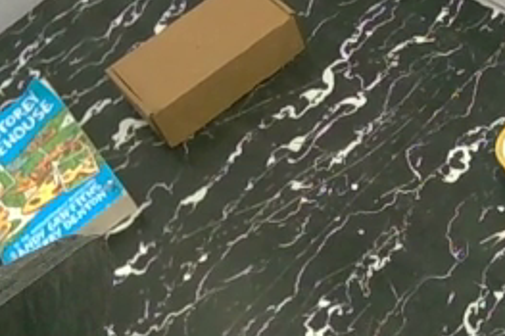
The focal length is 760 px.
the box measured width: 0.106 m.
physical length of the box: 0.183 m.
